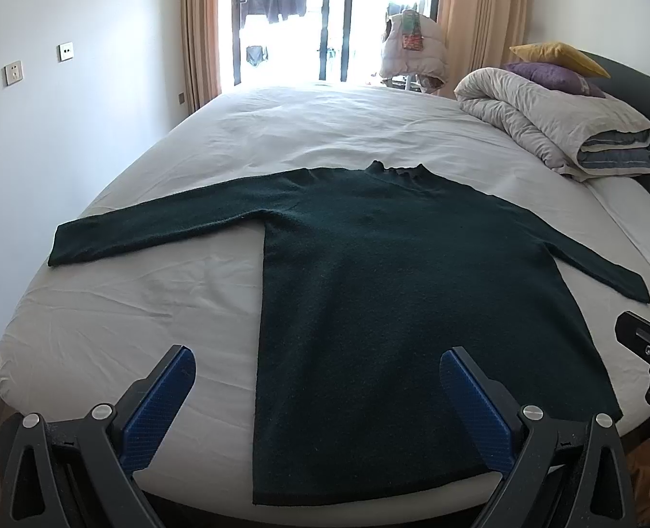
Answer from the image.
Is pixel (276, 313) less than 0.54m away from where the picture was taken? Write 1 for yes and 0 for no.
1
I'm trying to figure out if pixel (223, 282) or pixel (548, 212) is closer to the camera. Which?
pixel (223, 282)
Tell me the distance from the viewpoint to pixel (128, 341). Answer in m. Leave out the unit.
0.303
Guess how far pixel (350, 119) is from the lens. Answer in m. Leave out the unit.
0.947
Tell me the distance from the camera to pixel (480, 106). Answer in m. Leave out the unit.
1.288
